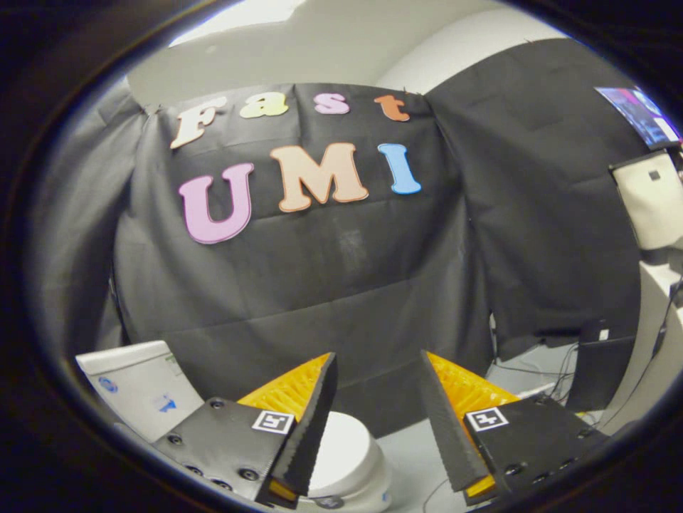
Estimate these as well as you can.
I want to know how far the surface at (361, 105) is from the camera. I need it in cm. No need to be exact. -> It's roughly 99 centimeters from the lens.
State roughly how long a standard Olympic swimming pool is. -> About 50 metres
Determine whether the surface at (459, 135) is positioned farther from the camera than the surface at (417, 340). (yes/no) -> yes
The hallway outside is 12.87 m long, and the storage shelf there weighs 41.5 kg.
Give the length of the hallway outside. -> 12.87 m
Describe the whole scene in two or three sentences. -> A fisheye view shows a room hung with black sheets, with colorful letters spelling "Fast UMI" on the back one. Two yellow and black gripper fingers with square markers reach in from the bottom. A white rounded object sits between them, and part of a lit screen shows at the right.
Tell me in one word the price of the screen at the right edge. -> Unknown
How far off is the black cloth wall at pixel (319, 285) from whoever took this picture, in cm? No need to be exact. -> 80 centimeters, roughly.
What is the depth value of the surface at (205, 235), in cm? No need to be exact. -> Approximately 75 centimeters.
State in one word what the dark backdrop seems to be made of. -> Fabric
